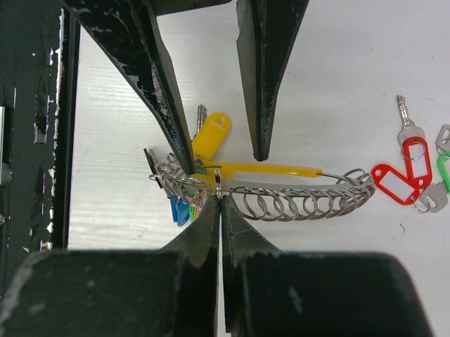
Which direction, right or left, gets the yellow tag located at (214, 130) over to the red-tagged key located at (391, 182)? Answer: right
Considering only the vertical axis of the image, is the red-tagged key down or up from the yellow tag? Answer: down
